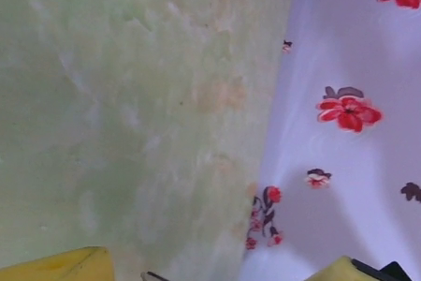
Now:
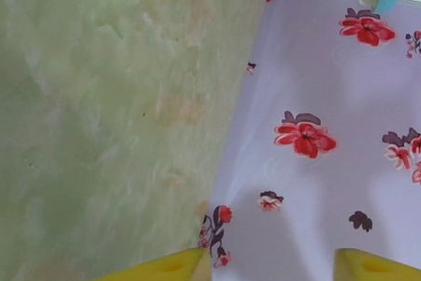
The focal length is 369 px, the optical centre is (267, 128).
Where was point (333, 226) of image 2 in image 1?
[384, 199]
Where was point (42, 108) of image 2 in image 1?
[81, 106]
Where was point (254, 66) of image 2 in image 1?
[290, 44]
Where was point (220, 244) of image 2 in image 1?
[272, 224]
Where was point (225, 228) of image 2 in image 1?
[276, 207]
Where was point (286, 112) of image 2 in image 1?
[327, 88]
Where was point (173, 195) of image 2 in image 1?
[220, 179]
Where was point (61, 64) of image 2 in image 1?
[94, 62]
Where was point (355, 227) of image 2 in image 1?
[408, 198]
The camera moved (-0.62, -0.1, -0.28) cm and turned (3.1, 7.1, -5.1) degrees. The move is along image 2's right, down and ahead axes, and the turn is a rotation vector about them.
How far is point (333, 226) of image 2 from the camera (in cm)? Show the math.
Same point in image 1: (384, 199)
Lens distortion: small
With the camera's turn undone = (384, 199) rotated by (-3.1, -7.1, 5.1) degrees = (329, 225)
Disparity in x = 329 - 333 = -4 px, too small to triangulate
Depth ≈ 64.9 cm
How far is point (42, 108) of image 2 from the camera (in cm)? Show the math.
Same point in image 1: (81, 106)
Lens distortion: small
With the camera's turn undone = (81, 106) rotated by (-3.1, -7.1, 5.1) degrees = (22, 105)
Disparity in x = 22 - 42 = -20 px
Pixels from centre = 22 - 267 = -245 px
Depth = (focal length × move right - pixels from centre × move ahead) / disparity = (369 × (-0.62) - (-245) × (-0.28)) / (-20) = (-228.78 - 68.6) / (-20) = -297.38 / (-20) = 14.9 cm
